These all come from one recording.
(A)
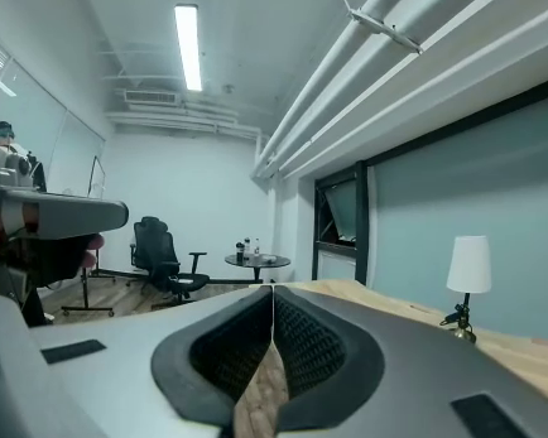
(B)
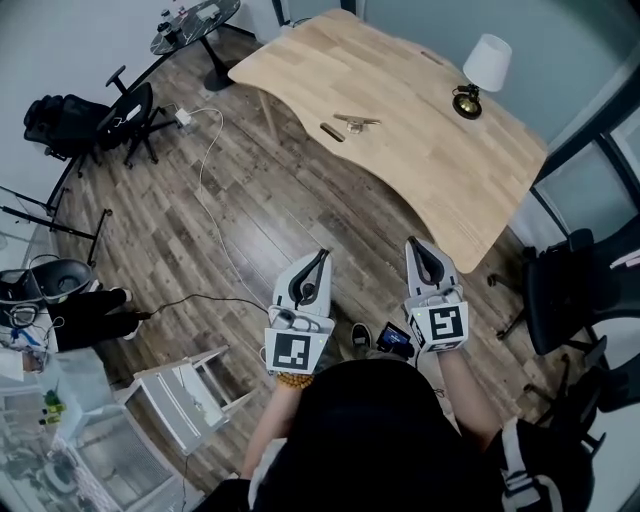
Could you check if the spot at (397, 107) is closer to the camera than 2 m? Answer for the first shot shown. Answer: Yes.
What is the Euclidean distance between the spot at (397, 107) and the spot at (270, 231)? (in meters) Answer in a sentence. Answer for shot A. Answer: The distance is about 2.51 m.
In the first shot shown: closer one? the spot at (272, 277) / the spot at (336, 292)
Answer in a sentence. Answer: The spot at (336, 292) is nearer.
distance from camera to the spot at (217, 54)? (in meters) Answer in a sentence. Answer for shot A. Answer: It's about 1.91 m away.
